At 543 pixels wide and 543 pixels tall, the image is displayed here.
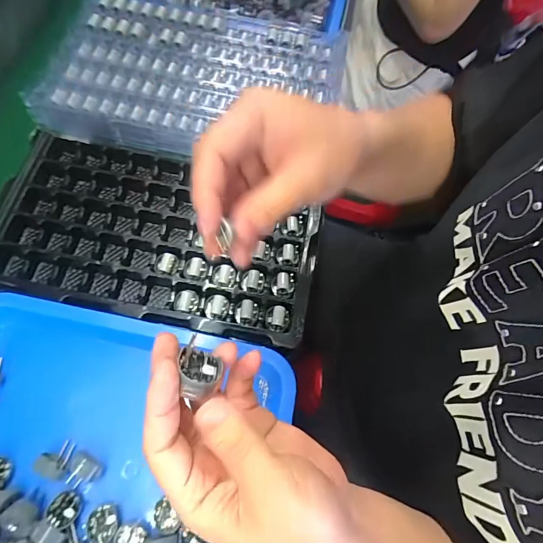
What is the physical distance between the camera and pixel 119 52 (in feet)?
1.499

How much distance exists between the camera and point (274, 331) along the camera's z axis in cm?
38.3

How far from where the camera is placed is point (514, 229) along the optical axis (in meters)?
0.265

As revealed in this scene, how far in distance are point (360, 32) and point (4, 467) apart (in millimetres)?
953

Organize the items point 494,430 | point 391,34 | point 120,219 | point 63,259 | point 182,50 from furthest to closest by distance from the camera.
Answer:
1. point 391,34
2. point 182,50
3. point 120,219
4. point 63,259
5. point 494,430

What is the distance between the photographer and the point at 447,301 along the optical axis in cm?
30.3

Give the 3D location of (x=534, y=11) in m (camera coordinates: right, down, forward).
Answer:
(0.852, -0.848, 1.201)

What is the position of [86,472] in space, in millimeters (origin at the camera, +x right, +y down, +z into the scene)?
(-162, 174, 308)

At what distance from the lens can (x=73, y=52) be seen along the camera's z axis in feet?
1.485

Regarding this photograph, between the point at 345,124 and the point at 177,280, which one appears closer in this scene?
the point at 345,124

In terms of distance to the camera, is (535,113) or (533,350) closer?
(533,350)

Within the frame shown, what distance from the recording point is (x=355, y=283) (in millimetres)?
545

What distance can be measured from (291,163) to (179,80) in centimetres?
33.2

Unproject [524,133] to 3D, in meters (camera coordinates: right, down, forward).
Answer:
(0.196, -0.108, 0.289)

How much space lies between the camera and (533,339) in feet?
0.809

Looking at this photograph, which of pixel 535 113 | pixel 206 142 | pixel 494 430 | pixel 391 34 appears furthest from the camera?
pixel 391 34

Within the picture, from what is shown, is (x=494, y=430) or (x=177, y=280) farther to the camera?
(x=177, y=280)

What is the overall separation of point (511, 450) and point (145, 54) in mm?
556

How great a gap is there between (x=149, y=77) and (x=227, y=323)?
332mm

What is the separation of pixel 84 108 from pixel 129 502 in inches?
17.12

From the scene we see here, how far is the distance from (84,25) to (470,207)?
0.517 metres

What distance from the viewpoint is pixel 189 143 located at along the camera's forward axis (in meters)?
0.429

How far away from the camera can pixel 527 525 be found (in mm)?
213
